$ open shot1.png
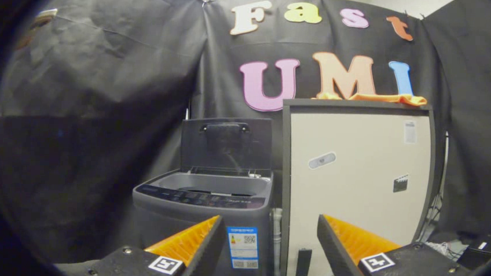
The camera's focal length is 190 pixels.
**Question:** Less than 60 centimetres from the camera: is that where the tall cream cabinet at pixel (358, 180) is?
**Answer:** Yes

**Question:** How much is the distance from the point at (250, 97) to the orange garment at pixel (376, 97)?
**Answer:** About 66.7 centimetres

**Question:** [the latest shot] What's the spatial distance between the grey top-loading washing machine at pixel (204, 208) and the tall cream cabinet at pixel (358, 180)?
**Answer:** About 32.4 centimetres

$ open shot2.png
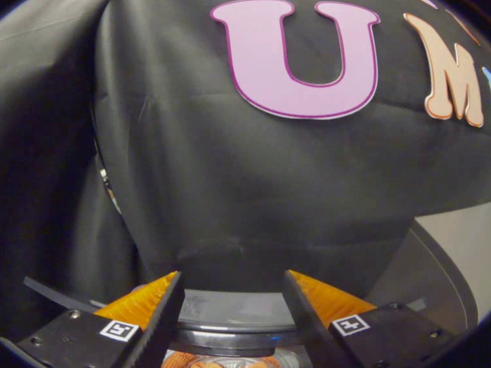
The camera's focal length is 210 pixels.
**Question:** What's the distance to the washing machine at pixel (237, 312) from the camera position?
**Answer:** About 28.3 centimetres

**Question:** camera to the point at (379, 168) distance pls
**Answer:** About 33.5 centimetres

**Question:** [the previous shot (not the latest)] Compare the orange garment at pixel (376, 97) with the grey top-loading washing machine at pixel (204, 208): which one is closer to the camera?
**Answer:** The orange garment

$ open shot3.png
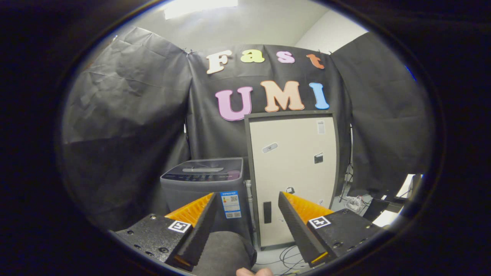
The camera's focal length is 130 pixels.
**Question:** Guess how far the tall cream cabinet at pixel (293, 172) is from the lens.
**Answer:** About 41.1 centimetres

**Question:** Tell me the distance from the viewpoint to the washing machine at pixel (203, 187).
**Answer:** About 40.5 centimetres

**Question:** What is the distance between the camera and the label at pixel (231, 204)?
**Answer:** About 42.1 centimetres

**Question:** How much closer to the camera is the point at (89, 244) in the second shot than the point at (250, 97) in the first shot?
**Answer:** 58.9 centimetres

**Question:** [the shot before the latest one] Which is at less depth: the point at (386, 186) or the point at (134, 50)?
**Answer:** The point at (134, 50)

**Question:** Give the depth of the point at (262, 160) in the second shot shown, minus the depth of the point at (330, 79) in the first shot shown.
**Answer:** -43.6 centimetres

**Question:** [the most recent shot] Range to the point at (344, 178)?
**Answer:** About 93.1 centimetres

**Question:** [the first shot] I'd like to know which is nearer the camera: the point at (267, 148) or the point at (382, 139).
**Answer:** The point at (382, 139)

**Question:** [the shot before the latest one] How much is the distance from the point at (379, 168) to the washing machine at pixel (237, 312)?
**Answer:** About 37.7 centimetres

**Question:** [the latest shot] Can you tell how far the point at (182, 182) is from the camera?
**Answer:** About 40.6 centimetres

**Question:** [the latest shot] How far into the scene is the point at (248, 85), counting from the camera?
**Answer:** About 90.0 centimetres

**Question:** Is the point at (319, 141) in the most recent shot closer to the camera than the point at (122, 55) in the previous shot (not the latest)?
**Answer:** No

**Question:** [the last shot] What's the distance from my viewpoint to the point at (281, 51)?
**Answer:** About 87.2 centimetres

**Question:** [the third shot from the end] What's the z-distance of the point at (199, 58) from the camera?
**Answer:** About 90.3 centimetres

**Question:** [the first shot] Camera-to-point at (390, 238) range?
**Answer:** About 27.9 centimetres

